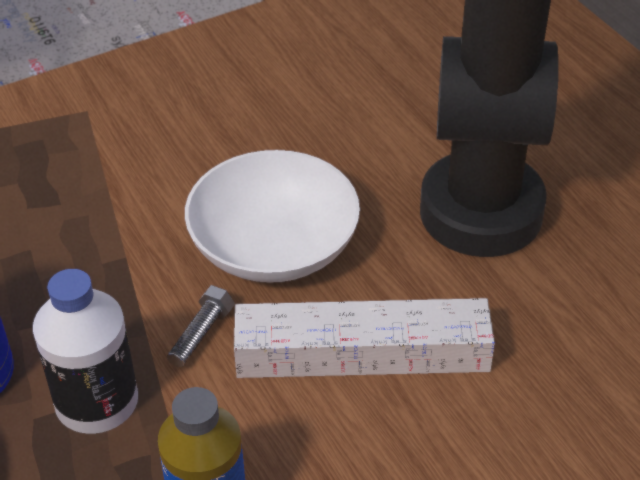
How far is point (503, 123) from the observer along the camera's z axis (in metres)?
0.95

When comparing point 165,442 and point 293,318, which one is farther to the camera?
point 293,318

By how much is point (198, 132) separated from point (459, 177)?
0.916 ft

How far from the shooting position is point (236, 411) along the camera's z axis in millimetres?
934

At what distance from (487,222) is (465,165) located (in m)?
0.06

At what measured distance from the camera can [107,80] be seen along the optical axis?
1221 mm

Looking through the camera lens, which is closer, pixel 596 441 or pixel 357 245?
pixel 596 441

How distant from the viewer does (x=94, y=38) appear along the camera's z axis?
2541mm

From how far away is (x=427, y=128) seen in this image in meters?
1.17

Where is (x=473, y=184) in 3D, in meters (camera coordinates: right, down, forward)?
(0.129, -0.046, 1.015)

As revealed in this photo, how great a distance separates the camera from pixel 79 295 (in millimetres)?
841

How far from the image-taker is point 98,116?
1182mm

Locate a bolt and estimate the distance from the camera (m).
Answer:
(201, 324), 0.971 m

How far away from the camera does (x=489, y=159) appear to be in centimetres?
99.0

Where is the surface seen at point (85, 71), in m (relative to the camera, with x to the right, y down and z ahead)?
(-0.238, -0.171, 1.232)

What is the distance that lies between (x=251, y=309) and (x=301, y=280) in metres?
0.08

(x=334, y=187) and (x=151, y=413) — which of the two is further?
(x=334, y=187)

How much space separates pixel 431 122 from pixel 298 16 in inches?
8.63
